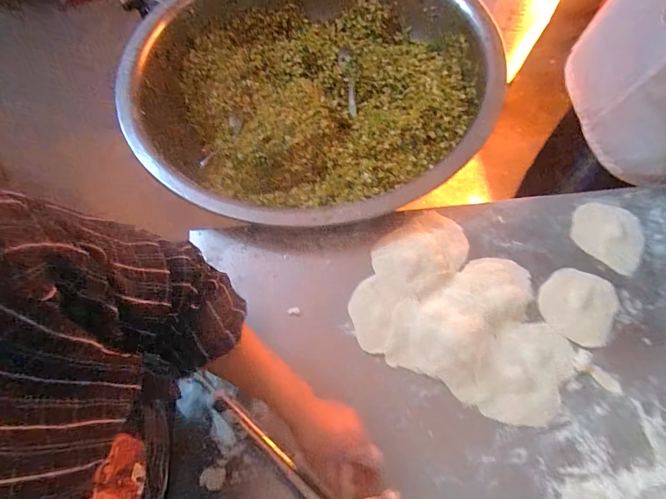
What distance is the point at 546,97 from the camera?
5.336 feet

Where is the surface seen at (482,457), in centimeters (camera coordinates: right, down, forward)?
(19.0, 26.5, 46.6)

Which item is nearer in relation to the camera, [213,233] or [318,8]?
[213,233]

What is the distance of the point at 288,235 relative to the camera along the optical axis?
0.614m

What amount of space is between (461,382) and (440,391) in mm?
30

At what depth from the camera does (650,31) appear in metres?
0.550

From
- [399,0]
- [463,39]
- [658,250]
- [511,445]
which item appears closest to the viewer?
[511,445]

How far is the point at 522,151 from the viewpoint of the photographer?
5.506 feet

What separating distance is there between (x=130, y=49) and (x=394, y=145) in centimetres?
58.4

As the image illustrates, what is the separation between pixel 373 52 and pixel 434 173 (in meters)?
0.491

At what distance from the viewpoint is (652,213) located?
60.7cm

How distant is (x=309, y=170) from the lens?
70.7 cm

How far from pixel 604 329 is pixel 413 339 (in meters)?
0.274

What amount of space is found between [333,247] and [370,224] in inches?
3.00

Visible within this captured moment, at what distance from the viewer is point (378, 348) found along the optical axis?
0.523 metres

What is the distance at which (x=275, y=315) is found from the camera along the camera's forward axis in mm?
549

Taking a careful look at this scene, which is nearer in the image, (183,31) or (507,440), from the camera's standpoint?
(507,440)

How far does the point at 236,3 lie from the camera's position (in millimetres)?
897

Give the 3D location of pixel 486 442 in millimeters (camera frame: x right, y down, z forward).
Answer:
(198, 250, 472)

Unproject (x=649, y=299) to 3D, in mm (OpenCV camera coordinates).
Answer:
(470, 74, 543)

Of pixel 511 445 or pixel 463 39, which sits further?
pixel 463 39

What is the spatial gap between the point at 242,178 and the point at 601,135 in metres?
0.687

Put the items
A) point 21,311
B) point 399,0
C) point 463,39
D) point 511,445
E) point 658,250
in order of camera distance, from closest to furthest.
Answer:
1. point 21,311
2. point 511,445
3. point 658,250
4. point 463,39
5. point 399,0
